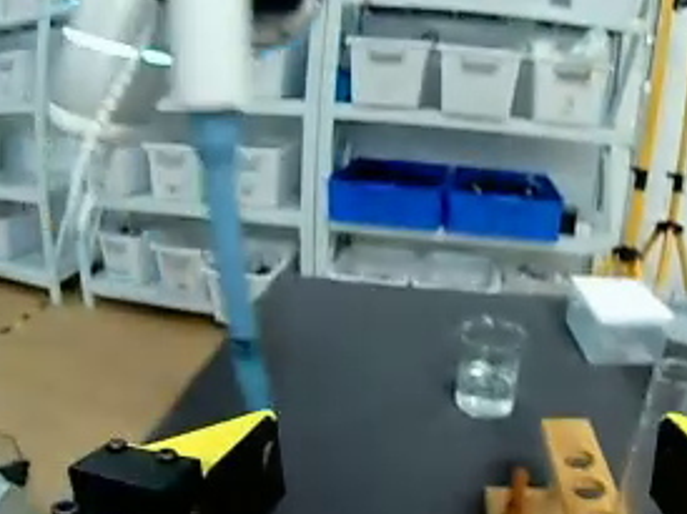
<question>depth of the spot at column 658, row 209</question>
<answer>2.17 meters</answer>
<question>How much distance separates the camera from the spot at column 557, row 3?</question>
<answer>1.71 meters</answer>
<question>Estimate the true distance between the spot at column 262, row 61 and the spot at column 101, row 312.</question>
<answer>1.37 meters</answer>
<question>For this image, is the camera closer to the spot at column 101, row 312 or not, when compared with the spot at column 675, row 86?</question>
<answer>No</answer>
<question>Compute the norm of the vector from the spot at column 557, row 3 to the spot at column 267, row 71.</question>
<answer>1.13 meters</answer>
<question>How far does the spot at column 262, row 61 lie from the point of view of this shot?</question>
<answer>1.91 meters</answer>
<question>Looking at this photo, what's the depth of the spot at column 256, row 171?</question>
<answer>2.02 meters</answer>
